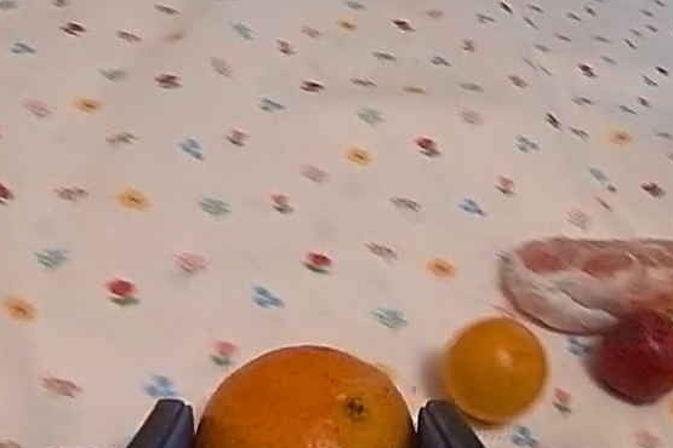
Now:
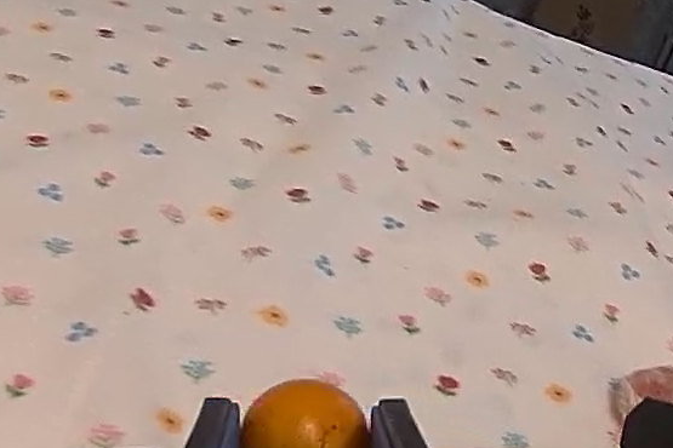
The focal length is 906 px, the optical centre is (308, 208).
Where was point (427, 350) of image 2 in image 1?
[299, 228]
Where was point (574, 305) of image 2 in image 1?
[464, 179]
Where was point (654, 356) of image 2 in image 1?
[550, 228]
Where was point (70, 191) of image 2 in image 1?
out of view
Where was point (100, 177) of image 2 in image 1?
out of view
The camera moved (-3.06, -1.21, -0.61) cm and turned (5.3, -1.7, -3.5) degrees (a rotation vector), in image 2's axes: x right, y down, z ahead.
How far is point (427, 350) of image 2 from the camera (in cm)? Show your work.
Match in image 1: (299, 228)
Lens distortion: small
Corrected for the turn = (299, 228) rotated by (-5.3, 1.7, 3.5) degrees = (322, 312)
Parallax in x = 322 - 427 = -105 px
Pixels from centre = 322 - 308 = 14 px
Depth = (focal length × move right - pixels from centre × move ahead) / parallax = (906 × (-3.06) - 14 × (-0.61)) / (-105) = (-2772.36 - (-8.54)) / (-105) = -2763.82 / (-105) = 26.3 cm
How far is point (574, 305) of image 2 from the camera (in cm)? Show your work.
Match in image 1: (464, 179)
Lens distortion: too large to triangulate
Depth ≈ 29.3 cm
